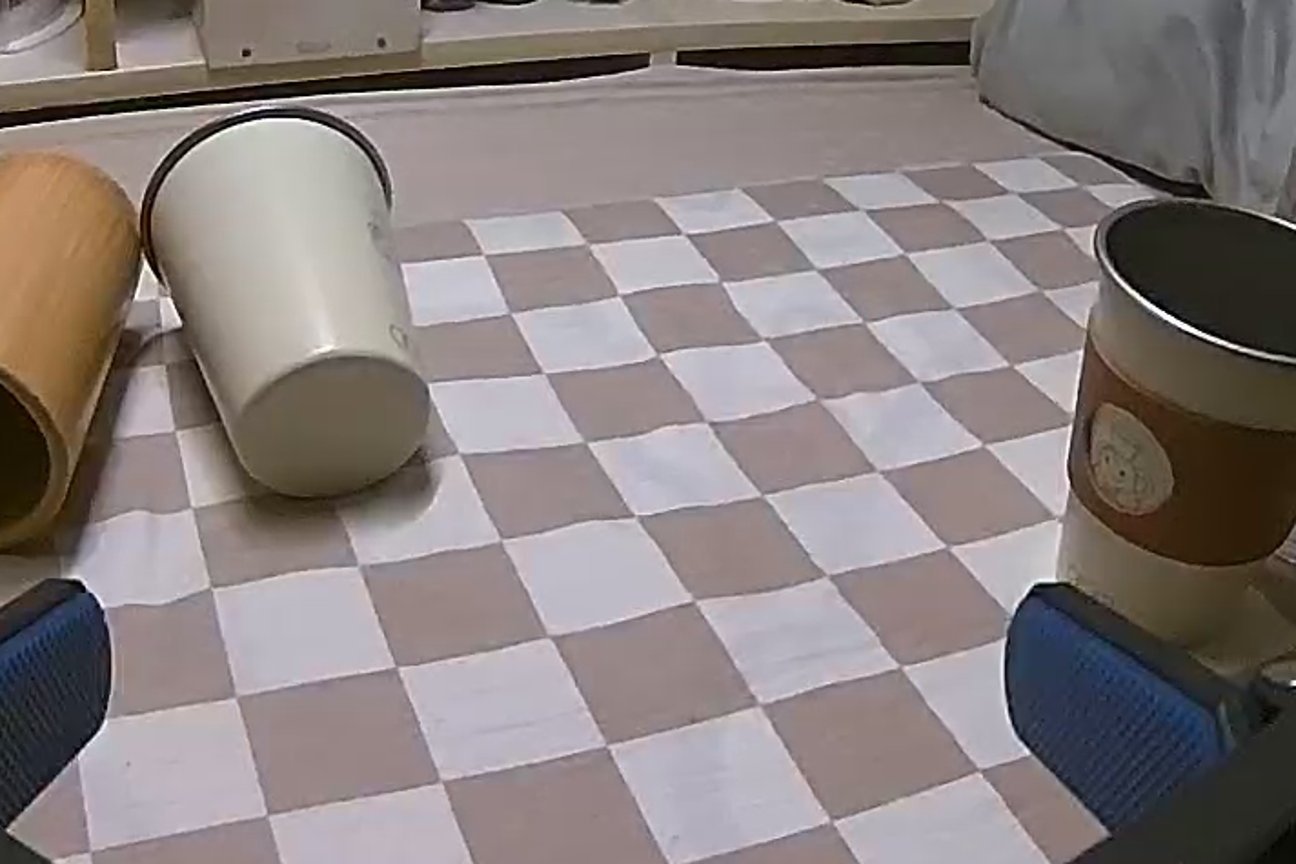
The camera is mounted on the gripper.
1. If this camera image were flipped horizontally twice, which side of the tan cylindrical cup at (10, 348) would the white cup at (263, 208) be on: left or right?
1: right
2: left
1: right
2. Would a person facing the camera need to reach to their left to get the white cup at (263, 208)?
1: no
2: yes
1: no
